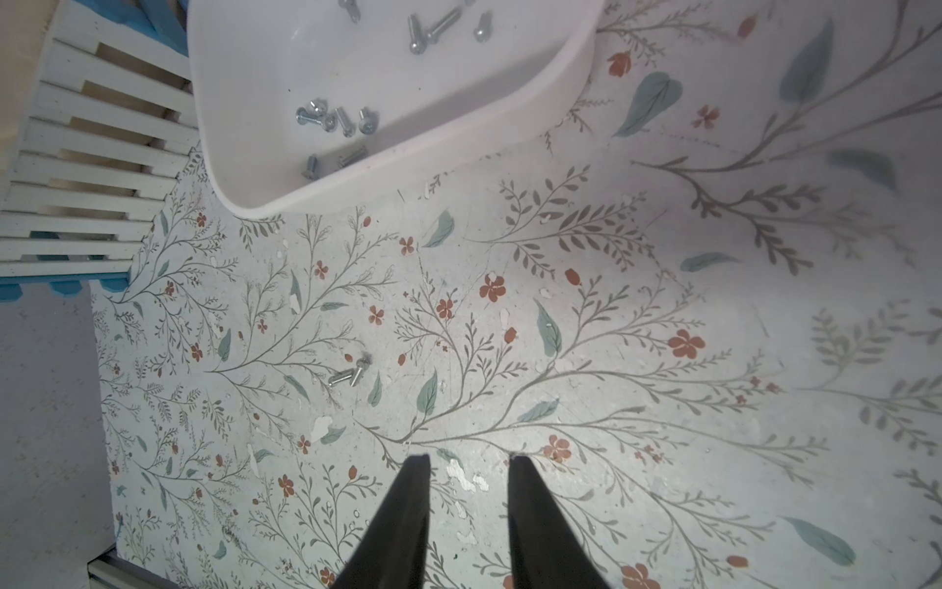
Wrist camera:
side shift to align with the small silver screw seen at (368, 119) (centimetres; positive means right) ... -7.1
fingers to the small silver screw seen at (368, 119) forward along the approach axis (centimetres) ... 19.1
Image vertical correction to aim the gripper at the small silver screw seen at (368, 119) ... up
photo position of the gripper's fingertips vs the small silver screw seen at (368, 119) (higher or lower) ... lower
